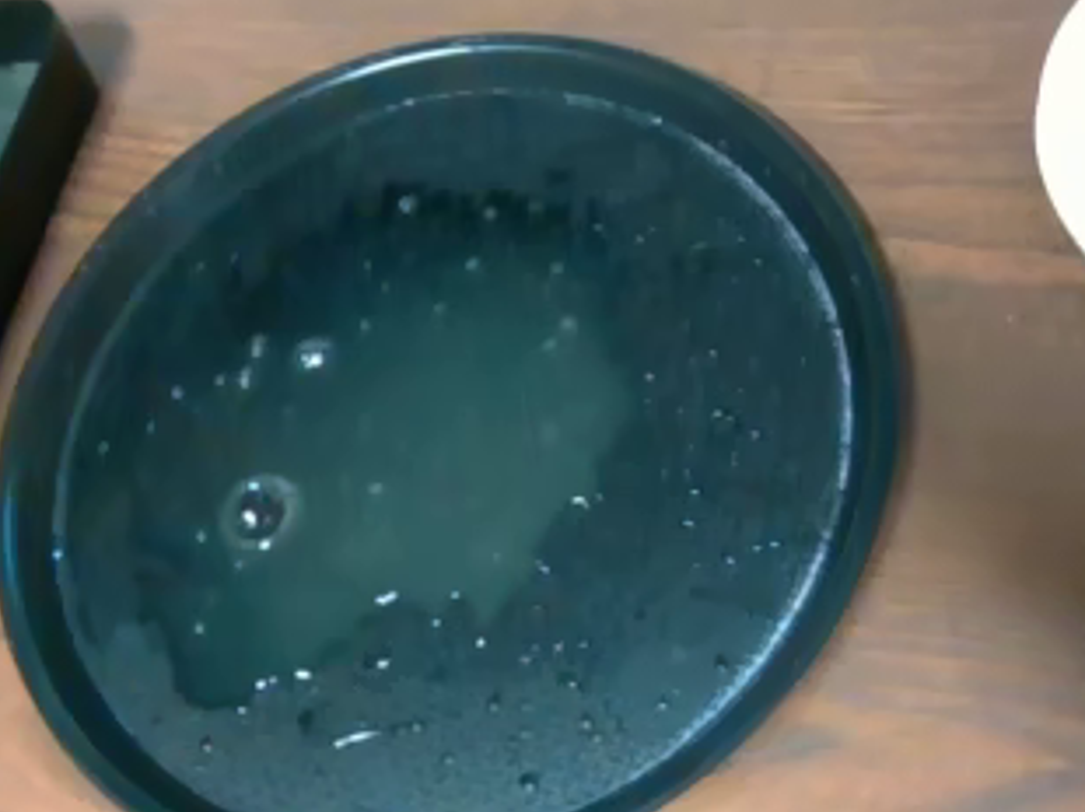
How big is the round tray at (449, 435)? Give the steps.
Real span ≈ 35.9 cm
Edges: (112, 795), (781, 127)
Span in pixels = sqrt((781 - 112)^2 + (795 - 127)^2) = 945 px
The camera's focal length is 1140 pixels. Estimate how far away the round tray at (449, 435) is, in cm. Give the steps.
Depth = focal length * real span / span in pixels = 1140 * 35.9 / 945 = 43.3 cm
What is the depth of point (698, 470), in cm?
42.3
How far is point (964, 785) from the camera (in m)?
0.369
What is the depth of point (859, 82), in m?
0.475
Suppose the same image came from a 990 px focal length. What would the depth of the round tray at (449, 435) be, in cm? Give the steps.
Depth = focal length * real span / span in pixels = 990 * 35.9 / 945 = 37.6 cm
